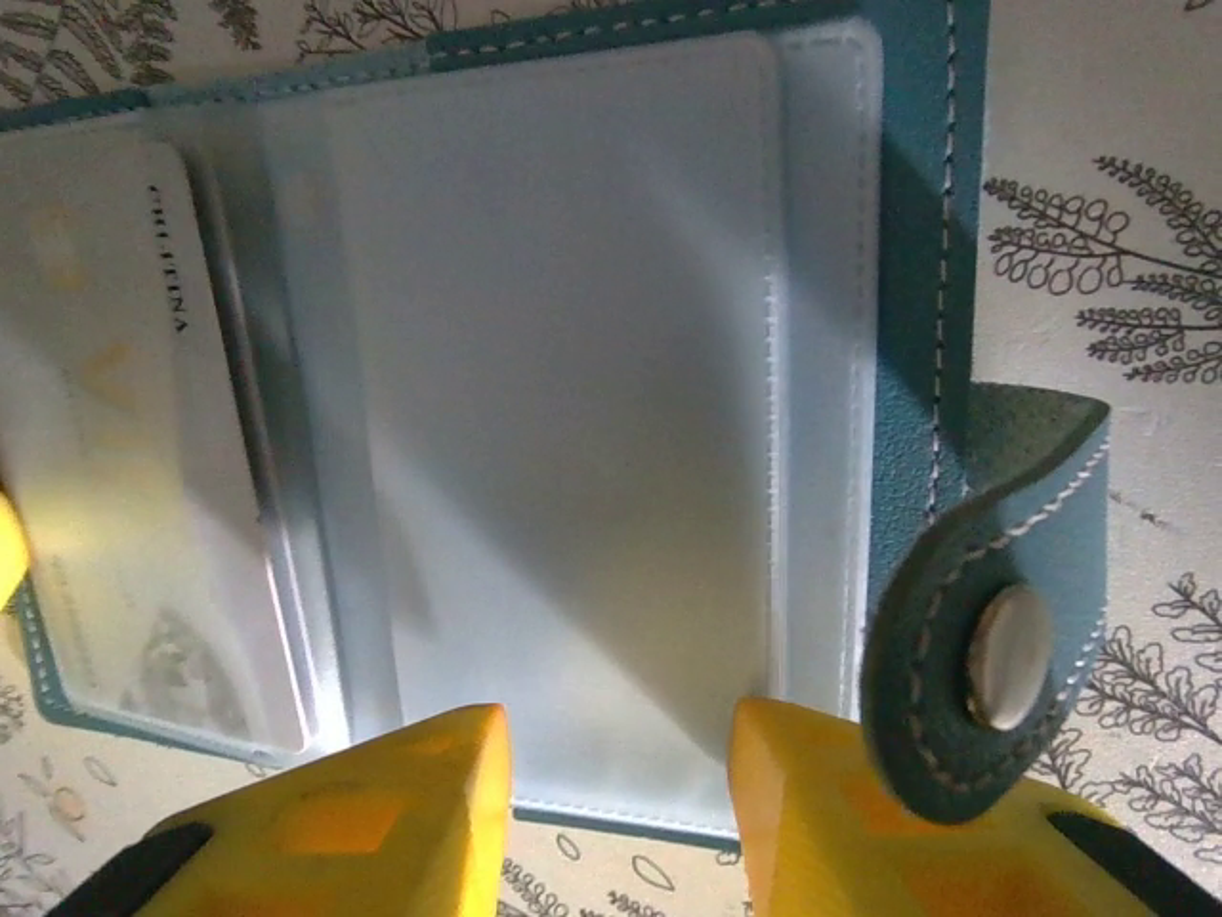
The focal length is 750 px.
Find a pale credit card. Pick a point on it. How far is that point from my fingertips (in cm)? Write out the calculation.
Where the fingertips would meet: at (626, 742), depth ≈ 9.3 cm
Pale credit card: at (125, 469), depth ≈ 10.9 cm
Forward = object depth - fingertip depth = 10.9 - 9.3 = 1.6 cm
Right of the fingertips ≈ -7.4 cm
Down from the fingertips ≈ -3.4 cm
Distance = sqrt(forward^2 + right^2 + down^2) = sqrt(1.6^2 + (-7.4)^2 + (-3.4)^2) = 8.3 cm
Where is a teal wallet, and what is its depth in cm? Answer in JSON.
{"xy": [625, 444], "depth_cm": 8.6}
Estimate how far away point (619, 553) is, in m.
0.090
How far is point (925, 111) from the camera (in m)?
0.071
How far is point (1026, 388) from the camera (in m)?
0.079
